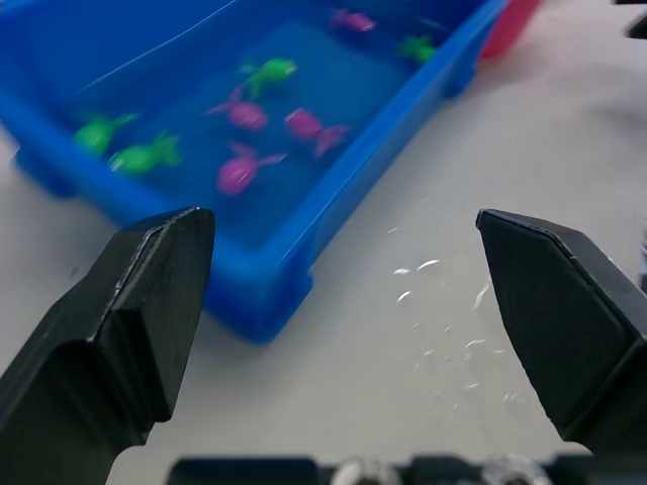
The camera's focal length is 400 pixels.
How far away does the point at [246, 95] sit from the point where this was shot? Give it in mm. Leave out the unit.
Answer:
258
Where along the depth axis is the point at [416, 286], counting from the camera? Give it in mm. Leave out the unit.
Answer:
217
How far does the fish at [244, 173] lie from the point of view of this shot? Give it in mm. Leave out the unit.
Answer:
220
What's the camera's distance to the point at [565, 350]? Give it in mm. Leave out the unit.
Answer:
68
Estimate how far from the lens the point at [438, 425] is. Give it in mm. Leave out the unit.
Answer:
176
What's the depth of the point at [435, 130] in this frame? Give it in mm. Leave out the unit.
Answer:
281
